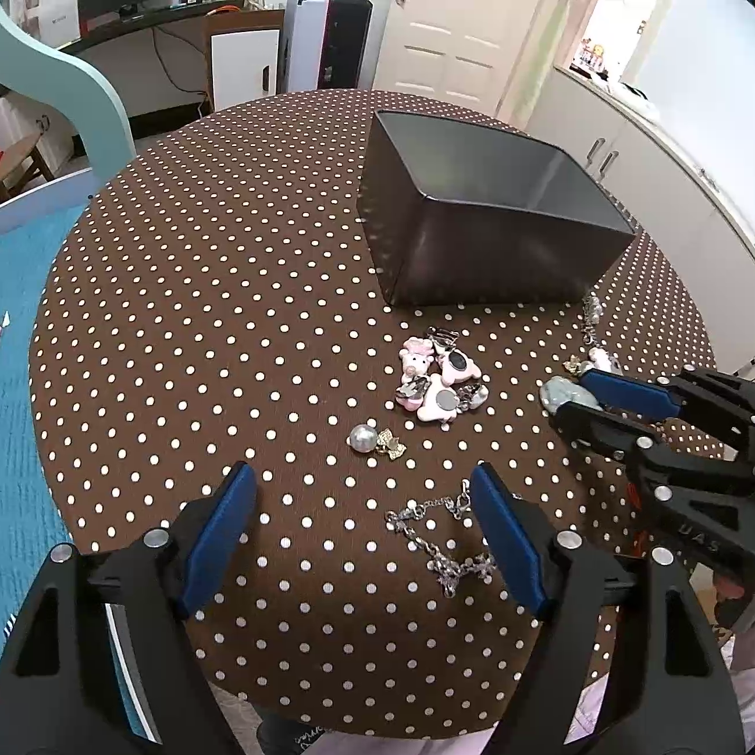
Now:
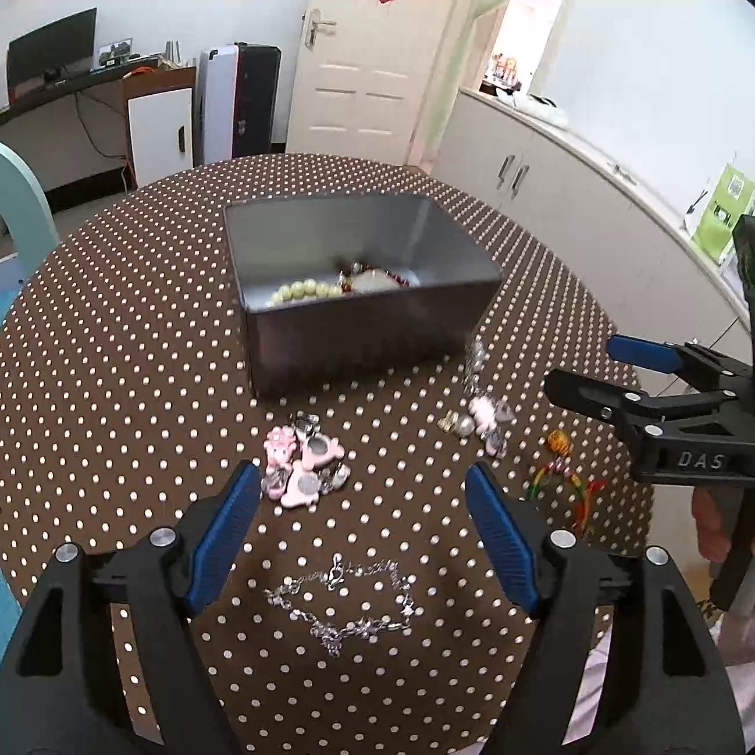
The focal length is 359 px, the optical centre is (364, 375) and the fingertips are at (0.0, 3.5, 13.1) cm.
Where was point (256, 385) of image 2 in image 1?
[394, 291]
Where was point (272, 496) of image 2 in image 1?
[409, 406]
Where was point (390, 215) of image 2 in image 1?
[525, 158]
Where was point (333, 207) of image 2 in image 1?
[476, 137]
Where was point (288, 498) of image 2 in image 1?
[426, 411]
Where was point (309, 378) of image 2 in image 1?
[444, 295]
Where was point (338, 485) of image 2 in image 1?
[476, 405]
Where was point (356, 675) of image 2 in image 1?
[463, 619]
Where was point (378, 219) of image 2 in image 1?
[514, 160]
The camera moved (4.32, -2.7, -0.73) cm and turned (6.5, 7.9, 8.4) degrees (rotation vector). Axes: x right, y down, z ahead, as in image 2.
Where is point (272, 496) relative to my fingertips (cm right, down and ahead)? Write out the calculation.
In image 1: (409, 406)
Lens distortion: small
With the camera's turn undone = (409, 406) rotated by (-6.5, -7.9, -8.4) degrees = (367, 444)
Parallax in x = 367 - 272 = 95 px
Pixels from centre = 367 - 364 = 3 px
Depth = (focal length * move right - pixels from centre * move ahead) / parallax = (359 * 4.32 - 3 * (-0.73)) / 95 = (1550.88 - (-2.19)) / 95 = 1553.07 / 95 = 16.3 cm
Right of the camera: about -4.5 cm
Down from the camera: about 5.8 cm
Offset = (right, down, depth) - fingertips = (-4.5, 5.8, 16.3) - (0.0, 3.5, 13.1) = (-4.5, 2.3, 3.2) cm
If I closed now, would that point be between the fingertips? no
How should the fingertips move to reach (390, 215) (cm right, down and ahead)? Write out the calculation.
In image 1: (525, 158)
Lens distortion: too large to triangulate
Depth by eye: about 23.0 cm
Right of the camera: about 1.8 cm
Down from the camera: about -11.1 cm
Offset = (right, down, depth) - fingertips = (1.8, -11.1, 23.0) - (0.0, 3.5, 13.1) = (1.8, -14.6, 9.9) cm
If I closed now, would that point be between the fingertips? no
